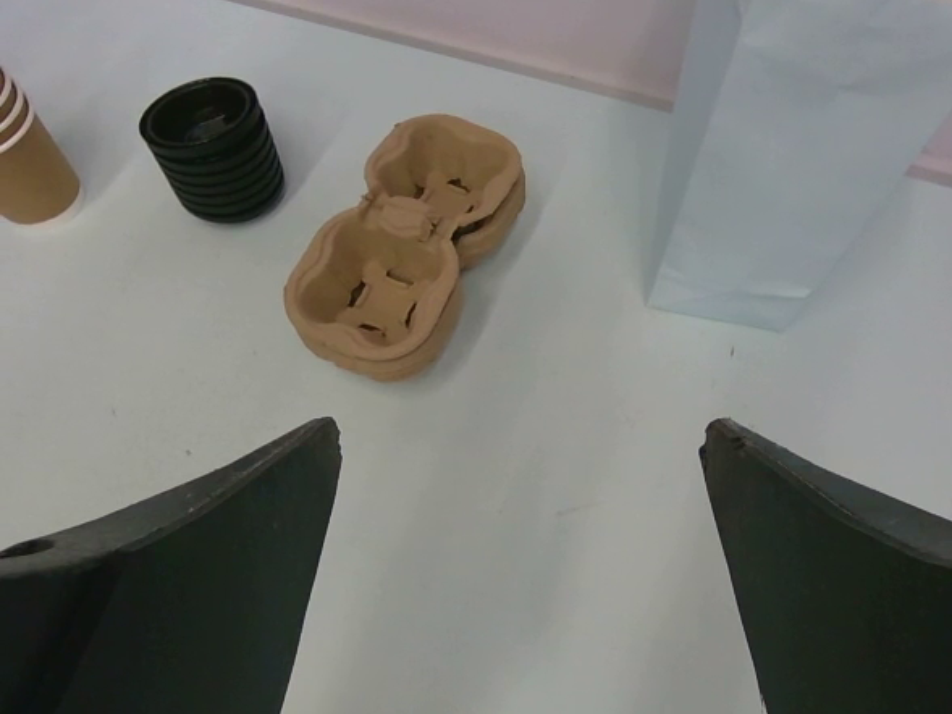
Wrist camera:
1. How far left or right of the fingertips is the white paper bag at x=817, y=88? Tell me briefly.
It's 144 mm to the right.
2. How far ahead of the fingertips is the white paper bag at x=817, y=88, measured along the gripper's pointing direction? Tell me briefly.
The white paper bag at x=817, y=88: 214 mm.
